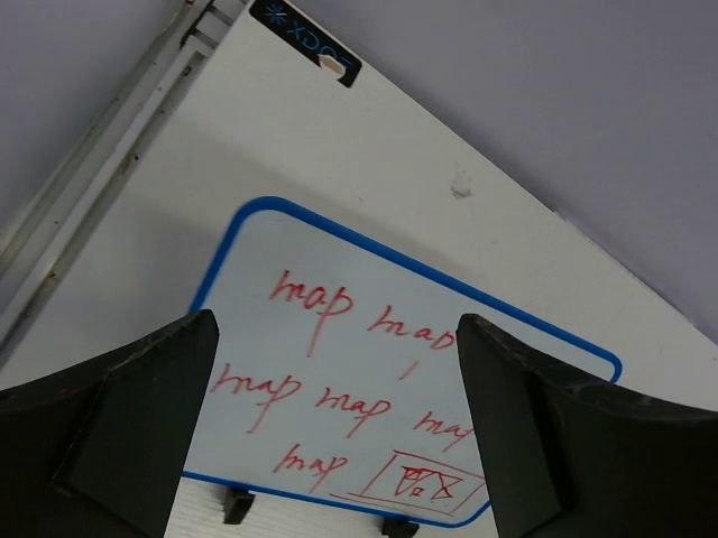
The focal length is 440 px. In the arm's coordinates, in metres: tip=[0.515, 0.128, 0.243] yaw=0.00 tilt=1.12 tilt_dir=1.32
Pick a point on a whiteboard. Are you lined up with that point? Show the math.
Whiteboard: pixel (334, 406)
Where the gripper would land if lowered straight down: (250, 333)
Offset right in the picture ≈ 0.065 m
Offset up in the picture ≈ -0.046 m
Picture right, in the arm's axes = (cos(yaw), sin(yaw)) = (cos(0.00), sin(0.00)) = (1.000, 0.000)
Picture up, in the arm's axes = (-sin(yaw), cos(yaw)) = (0.000, 1.000)
Move = offset right * picture right + offset up * picture up = 0.065 * (1.000, 0.000) + (-0.046) * (0.000, 1.000) = (0.065, -0.046) m
New position = tip + move = (0.515, 0.128) + (0.065, -0.046) = (0.580, 0.082) m
Length of the move = sqrt(0.065^2 + (-0.046)^2) = 0.080 m
Lined up (within 0.02 m)? 0.080 >= 0.02, so no
